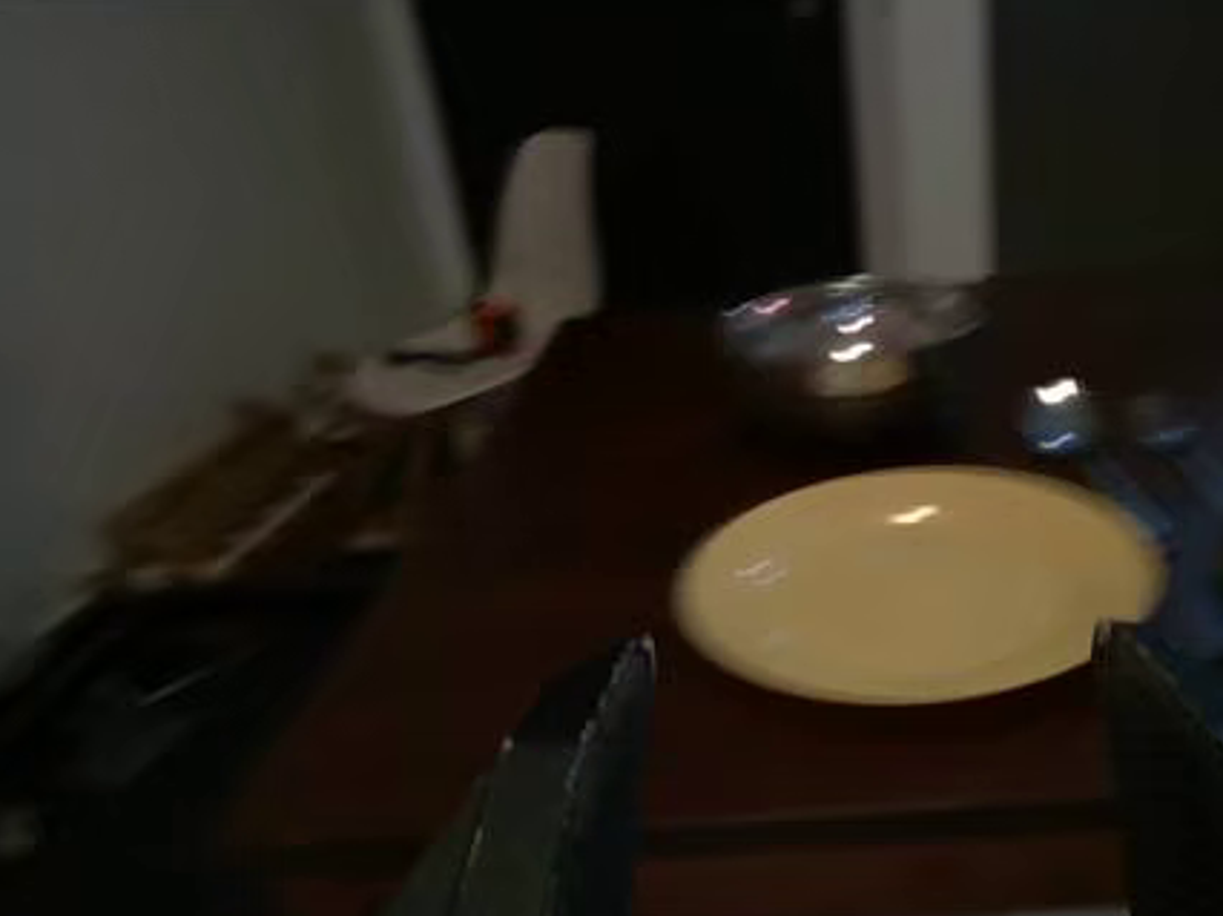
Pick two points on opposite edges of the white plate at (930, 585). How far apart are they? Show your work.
Physical span ≈ 20.7 cm
Edges: (676, 585), (1161, 585)
Span in the image = 1161 - 676 = 485 px
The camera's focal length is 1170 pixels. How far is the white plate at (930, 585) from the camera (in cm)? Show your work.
Distance from the camera = focal length × physical span / span in the image = 1170 × 20.7 / 485 = 49.9 cm
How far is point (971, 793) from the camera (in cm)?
39.6
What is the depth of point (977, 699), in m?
0.439
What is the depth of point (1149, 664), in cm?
9.9
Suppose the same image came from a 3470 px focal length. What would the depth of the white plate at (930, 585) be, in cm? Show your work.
Distance from the camera = focal length × physical span / span in the image = 3470 × 20.7 / 485 = 148.1 cm
